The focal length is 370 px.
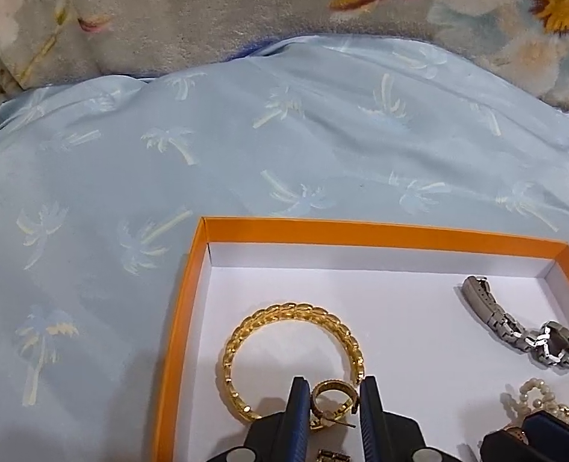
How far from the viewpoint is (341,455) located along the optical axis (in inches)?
4.31

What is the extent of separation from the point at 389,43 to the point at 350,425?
323 mm

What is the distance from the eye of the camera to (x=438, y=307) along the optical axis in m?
0.168

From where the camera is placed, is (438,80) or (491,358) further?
(438,80)

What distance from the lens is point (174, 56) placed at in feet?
1.110

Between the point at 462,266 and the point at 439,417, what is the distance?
0.086 m

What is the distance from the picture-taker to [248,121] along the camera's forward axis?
0.272 metres

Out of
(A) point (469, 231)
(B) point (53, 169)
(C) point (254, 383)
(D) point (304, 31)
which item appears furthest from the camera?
(D) point (304, 31)

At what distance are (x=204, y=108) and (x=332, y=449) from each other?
0.256 m

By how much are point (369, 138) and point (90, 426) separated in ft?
0.809

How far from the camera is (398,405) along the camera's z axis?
0.130 m

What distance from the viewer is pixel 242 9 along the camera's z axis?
30.7cm

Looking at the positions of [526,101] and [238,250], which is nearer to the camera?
[238,250]

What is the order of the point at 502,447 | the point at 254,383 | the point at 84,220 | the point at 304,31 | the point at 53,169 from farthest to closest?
the point at 304,31 → the point at 53,169 → the point at 84,220 → the point at 254,383 → the point at 502,447

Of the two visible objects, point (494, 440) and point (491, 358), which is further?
point (491, 358)

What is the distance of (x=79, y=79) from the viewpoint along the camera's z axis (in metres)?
0.340

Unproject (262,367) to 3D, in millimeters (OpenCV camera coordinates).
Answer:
(-10, 54, 141)

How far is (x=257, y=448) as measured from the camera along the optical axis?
0.259 feet

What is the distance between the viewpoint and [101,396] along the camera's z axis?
127mm

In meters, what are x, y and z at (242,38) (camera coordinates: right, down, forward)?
(-0.046, -0.193, 0.333)

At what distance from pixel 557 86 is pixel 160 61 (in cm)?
42.7

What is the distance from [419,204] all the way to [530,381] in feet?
0.441

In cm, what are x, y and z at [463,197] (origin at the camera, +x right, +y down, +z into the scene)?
(12.5, -2.7, 23.9)
